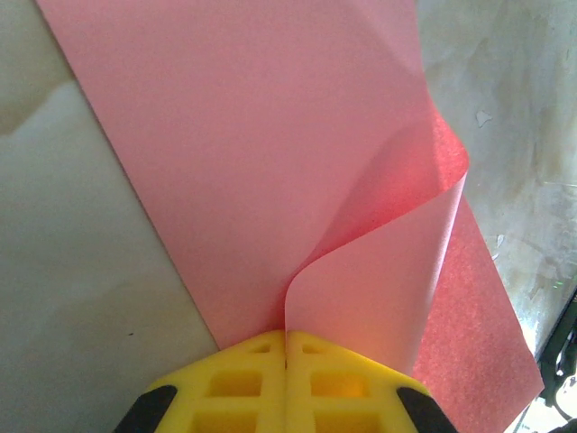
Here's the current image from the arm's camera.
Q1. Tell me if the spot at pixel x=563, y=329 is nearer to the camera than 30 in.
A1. Yes.

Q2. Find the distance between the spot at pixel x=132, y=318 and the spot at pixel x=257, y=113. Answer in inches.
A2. Around 1.9 in.

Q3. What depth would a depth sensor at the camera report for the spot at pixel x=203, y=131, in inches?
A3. Around 2.8 in.

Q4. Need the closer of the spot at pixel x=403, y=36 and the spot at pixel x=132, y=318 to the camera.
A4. The spot at pixel x=132, y=318.

